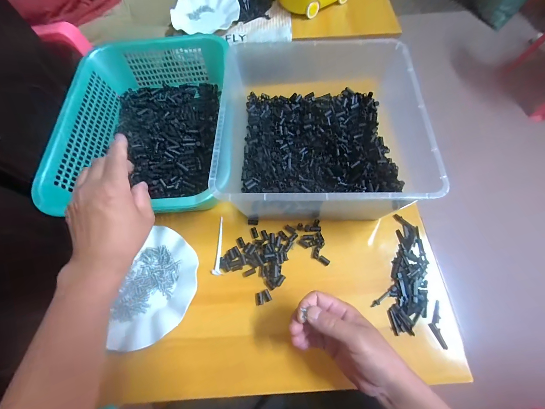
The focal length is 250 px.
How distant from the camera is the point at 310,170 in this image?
1.473 ft

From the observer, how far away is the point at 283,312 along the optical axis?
1.251ft

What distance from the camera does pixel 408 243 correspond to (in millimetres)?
415

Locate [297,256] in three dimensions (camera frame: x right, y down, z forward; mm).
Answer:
(42, 86, 413)

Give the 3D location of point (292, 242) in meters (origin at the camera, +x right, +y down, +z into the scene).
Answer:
(0.033, 0.066, 0.422)

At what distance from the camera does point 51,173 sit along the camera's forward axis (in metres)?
0.392

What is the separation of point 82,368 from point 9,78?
2.214 ft

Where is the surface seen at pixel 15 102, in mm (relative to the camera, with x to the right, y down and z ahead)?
(-585, -232, 563)

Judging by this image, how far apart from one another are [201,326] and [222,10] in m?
0.795

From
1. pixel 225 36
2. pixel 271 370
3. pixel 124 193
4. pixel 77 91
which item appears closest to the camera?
pixel 124 193

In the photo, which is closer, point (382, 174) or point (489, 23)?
point (382, 174)

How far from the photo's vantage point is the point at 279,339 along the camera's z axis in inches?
14.50

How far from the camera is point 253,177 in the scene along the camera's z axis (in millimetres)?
436

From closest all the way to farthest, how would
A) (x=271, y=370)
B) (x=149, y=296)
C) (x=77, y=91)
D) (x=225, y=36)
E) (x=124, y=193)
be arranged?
(x=124, y=193)
(x=271, y=370)
(x=149, y=296)
(x=77, y=91)
(x=225, y=36)

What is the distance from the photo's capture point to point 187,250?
1.349ft

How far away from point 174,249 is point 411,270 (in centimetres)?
38.8

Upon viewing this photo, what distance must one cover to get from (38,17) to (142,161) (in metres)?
0.687

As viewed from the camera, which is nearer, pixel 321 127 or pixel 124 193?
pixel 124 193

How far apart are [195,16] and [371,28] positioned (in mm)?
488

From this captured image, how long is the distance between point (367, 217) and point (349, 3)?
0.647 metres

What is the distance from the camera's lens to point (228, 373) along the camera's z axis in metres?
0.346

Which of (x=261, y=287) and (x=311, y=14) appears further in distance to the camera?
(x=311, y=14)

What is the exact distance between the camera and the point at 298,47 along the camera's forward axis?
0.495m
